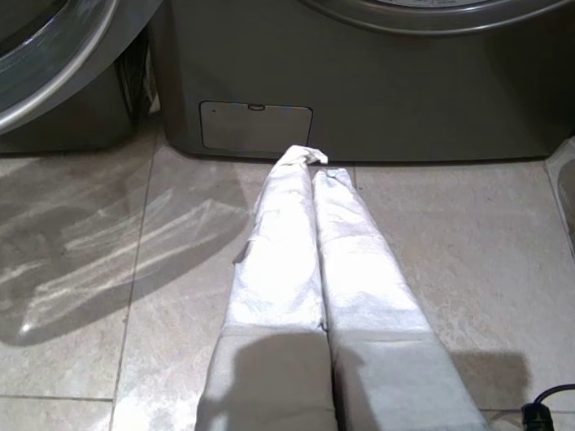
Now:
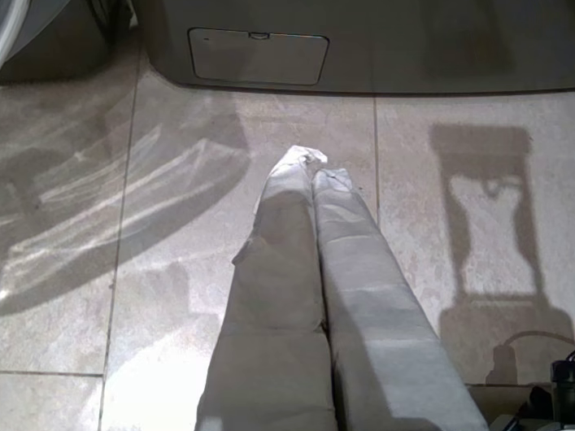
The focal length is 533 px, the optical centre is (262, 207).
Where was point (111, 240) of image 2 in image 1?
[126, 281]
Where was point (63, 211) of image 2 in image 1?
[84, 257]
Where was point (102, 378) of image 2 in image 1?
[111, 403]
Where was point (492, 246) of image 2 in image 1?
[463, 287]
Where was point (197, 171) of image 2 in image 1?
[203, 224]
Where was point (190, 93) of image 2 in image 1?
[198, 163]
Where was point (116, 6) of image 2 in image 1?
[139, 98]
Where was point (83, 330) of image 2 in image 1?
[97, 359]
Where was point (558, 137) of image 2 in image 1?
[512, 198]
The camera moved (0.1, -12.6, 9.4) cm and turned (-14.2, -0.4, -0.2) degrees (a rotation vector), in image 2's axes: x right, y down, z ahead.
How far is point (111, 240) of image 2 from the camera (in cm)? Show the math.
Same point in image 1: (126, 281)
Lens distortion: small
With the camera's turn undone = (126, 281) rotated by (14.2, 0.4, 0.2) degrees = (130, 148)
Shift in y = 148 − 240 = -92 px
Pixels from centre = 148 − 207 = -59 px
Depth = (focal length × move down − pixels from centre × move ahead) ÷ shift = (533 × (-12.6) − (-59) × 9.4) ÷ (-92) = (-6715.8 − (-554.6)) ÷ (-92) = -6161.2 ÷ (-92) = 67.0 cm
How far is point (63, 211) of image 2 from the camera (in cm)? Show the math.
Same point in image 1: (84, 257)
Lens distortion: small
With the camera's turn undone = (84, 257) rotated by (14.2, 0.4, 0.2) degrees = (87, 124)
Shift in y = 124 − 211 = -87 px
Pixels from centre = 124 − 207 = -83 px
Depth = (focal length × move down − pixels from centre × move ahead) ÷ shift = (533 × (-12.6) − (-83) × 9.4) ÷ (-87) = (-6715.8 − (-780.2)) ÷ (-87) = -5935.6 ÷ (-87) = 68.2 cm
